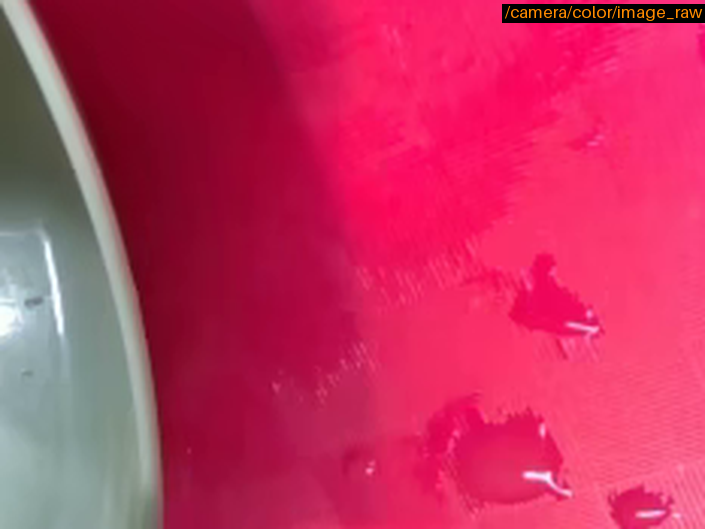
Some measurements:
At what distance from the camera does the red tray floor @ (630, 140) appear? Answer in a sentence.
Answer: The distance from the camera to the red tray floor @ (630, 140) is 9.0 cm.
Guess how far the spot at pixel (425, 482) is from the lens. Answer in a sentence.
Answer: The depth at the spot at pixel (425, 482) is 10.6 cm.
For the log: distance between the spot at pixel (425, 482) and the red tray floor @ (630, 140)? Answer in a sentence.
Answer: The spot at pixel (425, 482) and the red tray floor @ (630, 140) are 4.0 cm apart.
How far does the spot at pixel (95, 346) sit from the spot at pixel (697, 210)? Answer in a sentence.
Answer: Measured point to point, the spot at pixel (697, 210) and the spot at pixel (95, 346) are 5.8 cm apart.
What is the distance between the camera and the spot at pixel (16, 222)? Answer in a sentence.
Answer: Relative to the camera, the spot at pixel (16, 222) sits at a depth of 9.6 cm.
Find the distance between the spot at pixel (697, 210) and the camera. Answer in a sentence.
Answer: The spot at pixel (697, 210) appears at a camera distance of 9.2 cm.
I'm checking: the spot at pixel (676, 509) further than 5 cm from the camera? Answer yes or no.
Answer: yes
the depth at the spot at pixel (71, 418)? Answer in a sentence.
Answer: From the viewpoint of this photo, the spot at pixel (71, 418) is 10.4 cm away.
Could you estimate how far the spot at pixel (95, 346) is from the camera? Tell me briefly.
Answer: The spot at pixel (95, 346) sits 10.1 cm from the camera.
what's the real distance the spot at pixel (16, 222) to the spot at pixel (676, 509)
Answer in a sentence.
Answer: The vector from the spot at pixel (16, 222) to the spot at pixel (676, 509) has a length of 7.1 cm.
